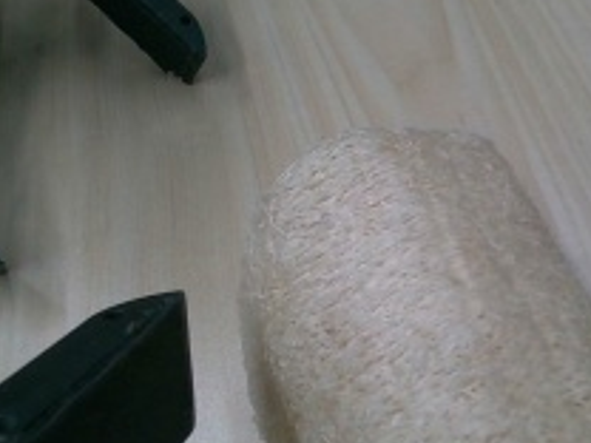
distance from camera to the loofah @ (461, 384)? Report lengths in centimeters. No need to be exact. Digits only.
8
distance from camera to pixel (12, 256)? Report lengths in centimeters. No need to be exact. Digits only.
19
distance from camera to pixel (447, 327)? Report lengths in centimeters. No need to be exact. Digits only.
8
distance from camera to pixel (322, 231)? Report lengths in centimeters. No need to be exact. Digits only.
10
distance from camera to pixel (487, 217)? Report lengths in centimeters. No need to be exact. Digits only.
10
